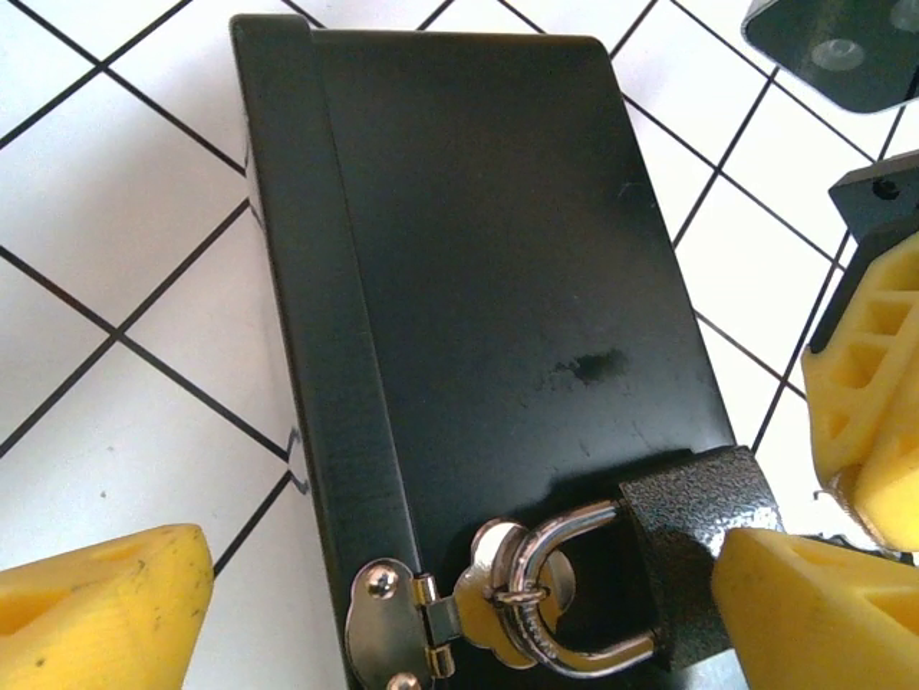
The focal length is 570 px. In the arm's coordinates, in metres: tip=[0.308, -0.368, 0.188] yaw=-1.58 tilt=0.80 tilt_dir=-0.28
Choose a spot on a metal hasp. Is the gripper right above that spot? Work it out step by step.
Metal hasp: at (388, 618)
Going straight down, the gripper lands at: (465, 555)
Error right in the image ~ -0.013 m
Error up in the image ~ -0.010 m
Image right, in the arm's axes = (cos(yaw), sin(yaw)) = (cos(-1.58), sin(-1.58)) = (-0.009, -1.000)
Image up, in the arm's axes = (-sin(yaw), cos(yaw)) = (1.000, -0.009)
Move = error right * image right + error up * image up = -0.013 * (-0.009, -1.000) + (-0.010) * (1.000, -0.009) = (-0.010, 0.013) m
New position = tip + move = (0.308, -0.368) + (-0.010, 0.013) = (0.298, -0.355) m
Length of the move = sqrt((-0.010)**2 + 0.013**2) = 0.016 m
Lined up (within 0.02 m)? 0.016 < 0.02, so yes
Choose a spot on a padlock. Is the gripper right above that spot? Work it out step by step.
Padlock: at (704, 539)
Going straight down, the gripper lands at: (465, 555)
Error right in the image ~ 0.039 m
Error up in the image ~ 0.001 m
Image right, in the arm's axes = (cos(yaw), sin(yaw)) = (cos(-1.58), sin(-1.58)) = (-0.009, -1.000)
Image up, in the arm's axes = (-sin(yaw), cos(yaw)) = (1.000, -0.009)
Move = error right * image right + error up * image up = 0.039 * (-0.009, -1.000) + 0.001 * (1.000, -0.009) = (0.001, -0.039) m
New position = tip + move = (0.308, -0.368) + (0.001, -0.039) = (0.309, -0.407) m
Length of the move = sqrt(0.001**2 + (-0.039)**2) = 0.039 m
Lined up (within 0.02 m)? 0.039 >= 0.02, so no
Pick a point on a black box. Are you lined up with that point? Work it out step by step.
Black box: at (488, 259)
Going straight down, the gripper lands at: (465, 555)
Error right in the image ~ 0.005 m
Error up in the image ~ 0.053 m
Image right, in the arm's axes = (cos(yaw), sin(yaw)) = (cos(-1.58), sin(-1.58)) = (-0.009, -1.000)
Image up, in the arm's axes = (-sin(yaw), cos(yaw)) = (1.000, -0.009)
Move = error right * image right + error up * image up = 0.005 * (-0.009, -1.000) + 0.053 * (1.000, -0.009) = (0.053, -0.005) m
New position = tip + move = (0.308, -0.368) + (0.053, -0.005) = (0.361, -0.373) m
Length of the move = sqrt(0.053**2 + (-0.005)**2) = 0.053 m
Lined up (within 0.02 m)? 0.053 >= 0.02, so no
